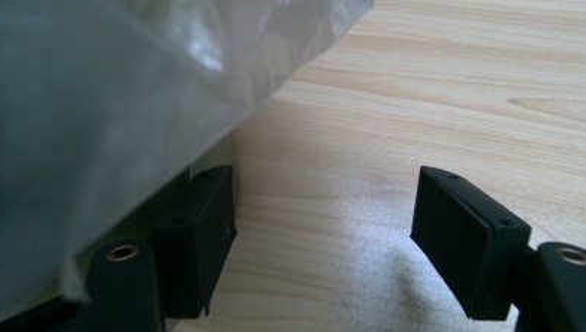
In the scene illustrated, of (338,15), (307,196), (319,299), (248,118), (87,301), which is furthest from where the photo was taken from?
(338,15)

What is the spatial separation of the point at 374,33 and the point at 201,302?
6.91 inches

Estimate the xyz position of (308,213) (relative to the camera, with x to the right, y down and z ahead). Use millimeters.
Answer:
(7, 20, 138)

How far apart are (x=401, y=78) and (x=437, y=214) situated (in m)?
0.106

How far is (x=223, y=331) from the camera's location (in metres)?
0.118

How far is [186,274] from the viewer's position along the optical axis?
0.068 metres

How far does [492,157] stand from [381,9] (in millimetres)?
118

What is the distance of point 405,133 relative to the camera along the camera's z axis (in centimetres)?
15.2

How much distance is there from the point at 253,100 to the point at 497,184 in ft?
0.402

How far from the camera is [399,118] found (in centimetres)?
15.7

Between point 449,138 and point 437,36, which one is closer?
point 449,138

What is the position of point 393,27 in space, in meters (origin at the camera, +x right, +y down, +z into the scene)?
(0.060, -0.082, 0.192)

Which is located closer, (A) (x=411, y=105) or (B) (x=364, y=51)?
(A) (x=411, y=105)

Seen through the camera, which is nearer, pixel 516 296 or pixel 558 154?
pixel 516 296

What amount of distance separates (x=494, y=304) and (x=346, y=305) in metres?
0.057

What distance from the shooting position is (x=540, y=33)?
6.83 inches

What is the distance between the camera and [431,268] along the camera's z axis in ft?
0.392

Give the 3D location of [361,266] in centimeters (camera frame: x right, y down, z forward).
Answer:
(2.6, 3.8, 12.3)

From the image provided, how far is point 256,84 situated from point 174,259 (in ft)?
0.422

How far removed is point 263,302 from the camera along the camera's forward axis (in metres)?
0.121

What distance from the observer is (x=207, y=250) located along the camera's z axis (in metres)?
0.074

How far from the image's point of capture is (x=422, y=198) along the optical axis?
9.2 cm

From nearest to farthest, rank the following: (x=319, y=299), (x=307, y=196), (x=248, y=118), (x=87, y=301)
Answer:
(x=87, y=301) → (x=319, y=299) → (x=307, y=196) → (x=248, y=118)
